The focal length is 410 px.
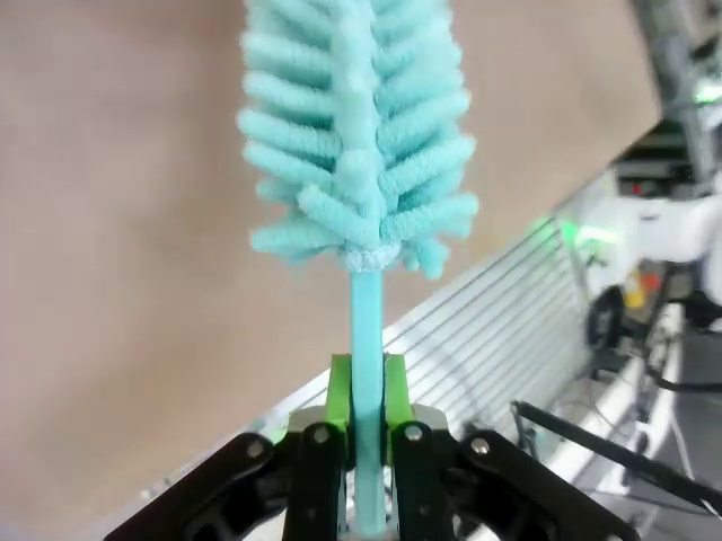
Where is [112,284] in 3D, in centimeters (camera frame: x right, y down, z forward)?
(-19.5, 0.6, 28.1)

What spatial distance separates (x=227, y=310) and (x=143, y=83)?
19.9cm

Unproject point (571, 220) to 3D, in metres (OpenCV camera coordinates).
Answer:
(0.410, -0.110, 0.725)

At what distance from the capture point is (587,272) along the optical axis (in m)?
0.75

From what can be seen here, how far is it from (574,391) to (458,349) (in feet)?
1.32

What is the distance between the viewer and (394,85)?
0.10 metres

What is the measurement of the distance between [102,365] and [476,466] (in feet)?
1.02

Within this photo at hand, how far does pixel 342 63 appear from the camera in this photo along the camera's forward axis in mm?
93

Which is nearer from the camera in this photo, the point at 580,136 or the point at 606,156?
the point at 580,136

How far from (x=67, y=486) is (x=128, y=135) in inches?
12.55

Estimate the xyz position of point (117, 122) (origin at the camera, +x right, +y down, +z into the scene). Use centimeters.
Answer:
(-18.8, -11.9, 26.1)

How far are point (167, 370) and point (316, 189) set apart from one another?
0.920 feet

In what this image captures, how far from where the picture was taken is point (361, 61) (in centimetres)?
9.3

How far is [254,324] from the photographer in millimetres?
342

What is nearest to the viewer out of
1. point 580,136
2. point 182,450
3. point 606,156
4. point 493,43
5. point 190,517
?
point 190,517

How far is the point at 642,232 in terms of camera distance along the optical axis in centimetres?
62.8

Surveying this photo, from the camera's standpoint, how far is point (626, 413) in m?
0.82

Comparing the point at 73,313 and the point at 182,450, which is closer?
the point at 73,313

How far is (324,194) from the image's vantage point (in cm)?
9.9

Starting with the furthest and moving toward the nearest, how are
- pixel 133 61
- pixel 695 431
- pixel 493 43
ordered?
pixel 695 431 → pixel 493 43 → pixel 133 61

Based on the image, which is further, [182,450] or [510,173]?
[510,173]

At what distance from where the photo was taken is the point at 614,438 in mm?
813

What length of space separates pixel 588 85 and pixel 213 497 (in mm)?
670
